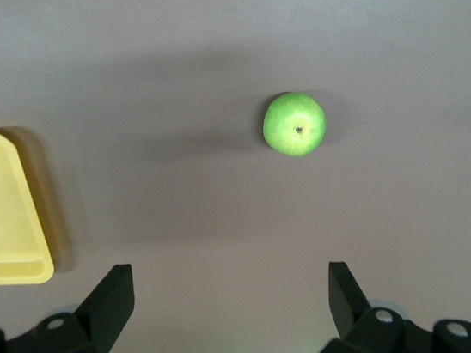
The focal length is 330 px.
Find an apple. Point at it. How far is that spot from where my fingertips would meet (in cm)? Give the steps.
Where the fingertips would meet: pixel (231, 269), depth ~ 16.4 cm
Apple: pixel (294, 125), depth ~ 39.7 cm
Forward = object depth - fingertip depth = 39.7 - 16.4 = 23.3 cm
Right of the fingertips ~ 6.0 cm
Down from the fingertips ~ -8.6 cm
Distance = sqrt(forward**2 + right**2 + down**2) = sqrt(23.3**2 + 6.0**2 + (-8.6)**2) = 25.6 cm
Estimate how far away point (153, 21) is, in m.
0.423
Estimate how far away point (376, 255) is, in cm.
53.4
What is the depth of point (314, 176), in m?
0.490
